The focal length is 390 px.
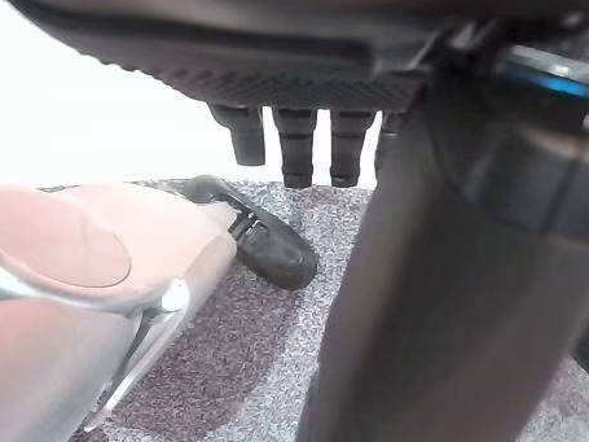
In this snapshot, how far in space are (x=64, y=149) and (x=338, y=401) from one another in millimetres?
485

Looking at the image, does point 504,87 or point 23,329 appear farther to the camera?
point 23,329

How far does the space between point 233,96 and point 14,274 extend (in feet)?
0.387

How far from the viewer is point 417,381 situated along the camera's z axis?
0.066 m

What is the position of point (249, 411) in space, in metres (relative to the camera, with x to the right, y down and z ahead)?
(-0.055, 0.233, 0.491)

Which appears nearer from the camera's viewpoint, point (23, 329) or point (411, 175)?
point (411, 175)

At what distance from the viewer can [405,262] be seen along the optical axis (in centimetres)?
6.3

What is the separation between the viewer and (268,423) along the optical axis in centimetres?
49.4

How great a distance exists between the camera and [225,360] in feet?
1.600

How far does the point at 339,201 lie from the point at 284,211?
72 mm

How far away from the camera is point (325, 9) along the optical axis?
0.177 ft

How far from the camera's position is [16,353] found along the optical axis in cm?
12.5

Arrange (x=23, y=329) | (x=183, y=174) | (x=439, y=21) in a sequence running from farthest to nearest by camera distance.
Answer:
(x=183, y=174)
(x=23, y=329)
(x=439, y=21)

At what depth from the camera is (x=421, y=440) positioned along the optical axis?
7.2 centimetres

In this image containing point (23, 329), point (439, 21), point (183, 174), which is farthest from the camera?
point (183, 174)

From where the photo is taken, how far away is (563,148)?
0.054 metres

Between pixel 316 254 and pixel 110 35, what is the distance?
0.443 meters

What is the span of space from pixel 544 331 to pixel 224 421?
1.639ft

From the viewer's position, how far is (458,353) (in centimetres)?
6.2

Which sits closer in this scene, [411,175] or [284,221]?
[411,175]

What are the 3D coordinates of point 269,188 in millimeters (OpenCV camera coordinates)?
(-30, -40, 486)

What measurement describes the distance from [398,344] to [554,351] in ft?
0.085

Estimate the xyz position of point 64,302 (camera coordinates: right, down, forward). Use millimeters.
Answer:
(-86, 31, 154)
